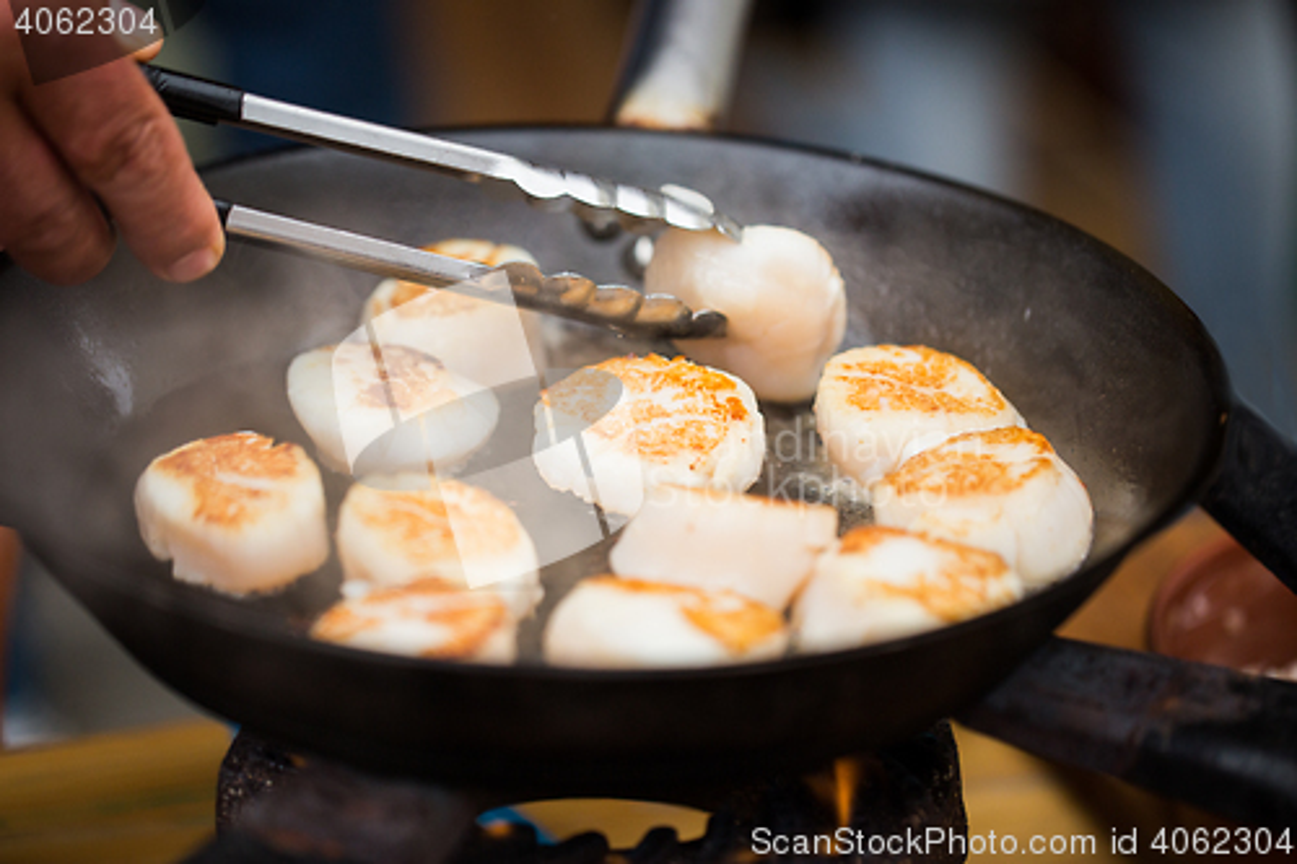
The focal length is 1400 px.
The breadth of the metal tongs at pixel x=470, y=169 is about 35 mm.
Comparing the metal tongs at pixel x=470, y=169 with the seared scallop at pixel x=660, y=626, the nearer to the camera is the seared scallop.
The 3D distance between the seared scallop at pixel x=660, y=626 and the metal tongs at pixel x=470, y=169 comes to 132 mm.
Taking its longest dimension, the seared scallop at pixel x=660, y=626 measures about 45 mm.
